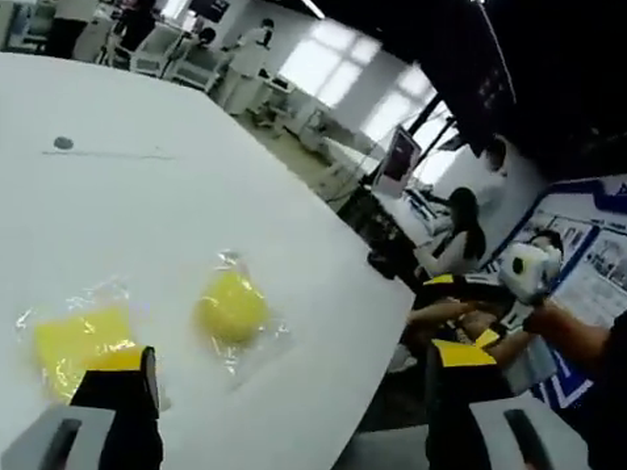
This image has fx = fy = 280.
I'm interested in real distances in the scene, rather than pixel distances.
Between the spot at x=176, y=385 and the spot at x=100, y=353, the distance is 85 mm.
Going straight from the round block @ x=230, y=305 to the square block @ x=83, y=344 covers 162 mm.
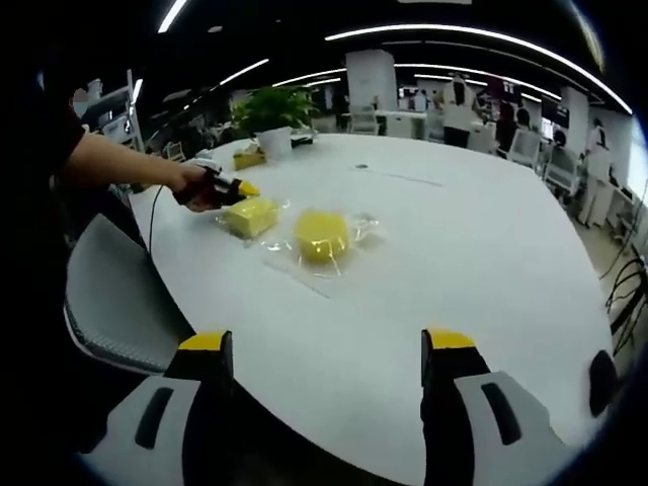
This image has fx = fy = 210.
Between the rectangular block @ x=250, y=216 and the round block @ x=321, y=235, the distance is 148 mm.
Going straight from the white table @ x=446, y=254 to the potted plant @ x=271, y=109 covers 795 mm.
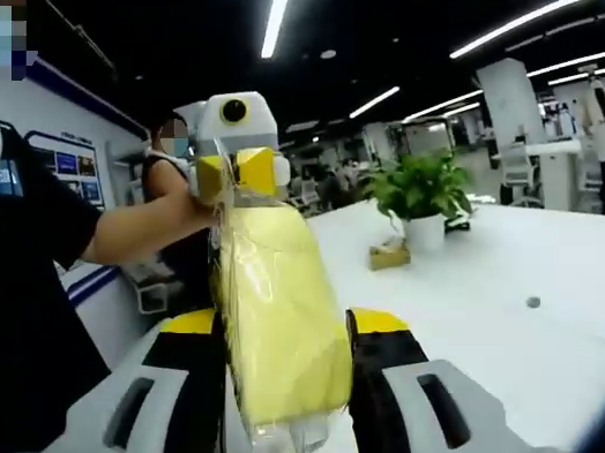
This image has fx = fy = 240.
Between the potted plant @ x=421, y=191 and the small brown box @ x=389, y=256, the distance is 214 mm.
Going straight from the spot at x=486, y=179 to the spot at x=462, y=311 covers 4666 mm.
